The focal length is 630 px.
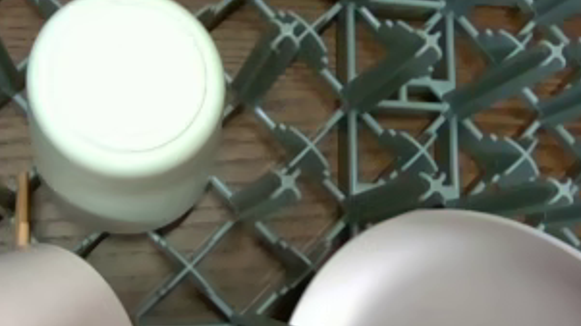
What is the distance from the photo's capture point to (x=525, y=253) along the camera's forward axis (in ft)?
0.53

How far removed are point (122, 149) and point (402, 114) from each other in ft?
0.56

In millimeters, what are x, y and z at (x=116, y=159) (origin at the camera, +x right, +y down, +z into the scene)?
(-50, -1, 176)

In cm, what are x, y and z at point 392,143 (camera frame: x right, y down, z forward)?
(4.8, -0.8, 30.2)

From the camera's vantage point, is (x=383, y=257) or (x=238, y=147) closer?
(x=383, y=257)

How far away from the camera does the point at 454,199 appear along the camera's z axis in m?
0.30

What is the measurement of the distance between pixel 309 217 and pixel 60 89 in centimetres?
15.1

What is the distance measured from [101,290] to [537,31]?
0.26 m

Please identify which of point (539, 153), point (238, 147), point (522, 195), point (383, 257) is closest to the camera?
point (383, 257)

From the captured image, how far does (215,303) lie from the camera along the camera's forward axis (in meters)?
0.27

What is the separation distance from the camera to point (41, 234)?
26.3 cm

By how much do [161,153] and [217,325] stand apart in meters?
0.11

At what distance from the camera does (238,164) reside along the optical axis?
294mm

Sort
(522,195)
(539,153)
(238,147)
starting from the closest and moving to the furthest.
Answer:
(522,195)
(238,147)
(539,153)

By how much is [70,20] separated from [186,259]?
122mm

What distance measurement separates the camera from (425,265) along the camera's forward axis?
19.9 cm

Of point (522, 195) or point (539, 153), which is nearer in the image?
point (522, 195)

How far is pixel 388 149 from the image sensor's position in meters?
0.31

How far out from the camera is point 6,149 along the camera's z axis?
265mm

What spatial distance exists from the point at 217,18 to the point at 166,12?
0.383 feet

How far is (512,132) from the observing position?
0.32m

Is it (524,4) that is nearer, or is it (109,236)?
(109,236)

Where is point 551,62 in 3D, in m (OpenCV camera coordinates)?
(0.099, -0.038, 0.251)
